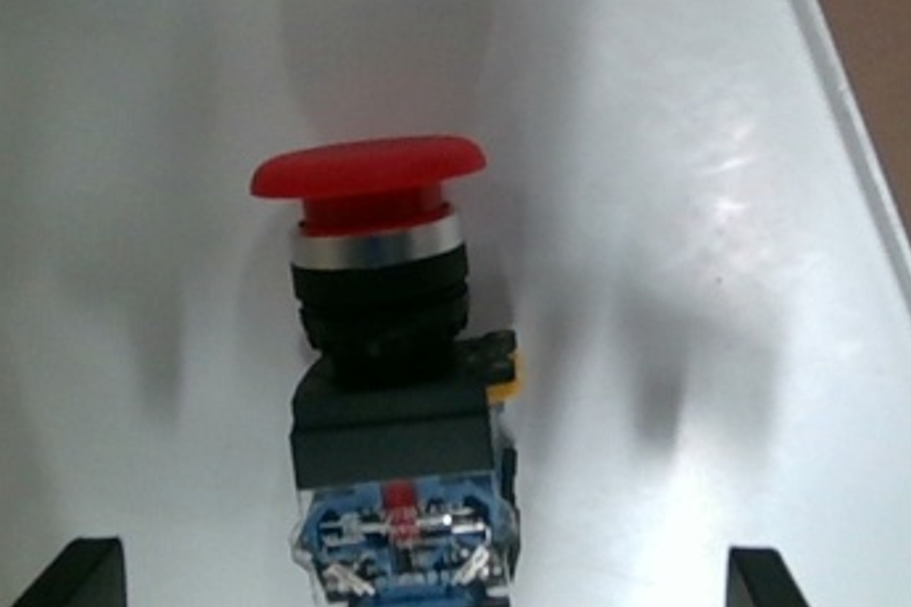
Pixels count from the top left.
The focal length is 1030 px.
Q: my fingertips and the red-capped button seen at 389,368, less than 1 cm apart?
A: no
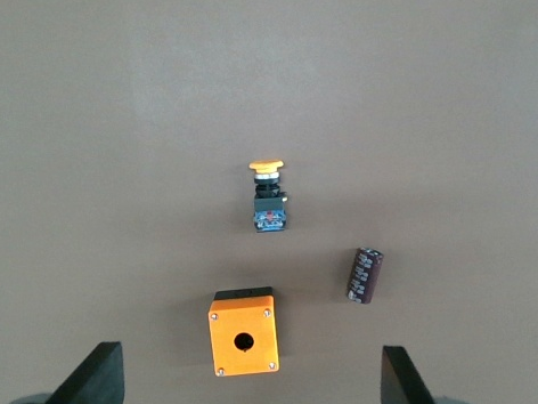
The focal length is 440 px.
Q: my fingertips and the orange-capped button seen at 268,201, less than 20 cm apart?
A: no
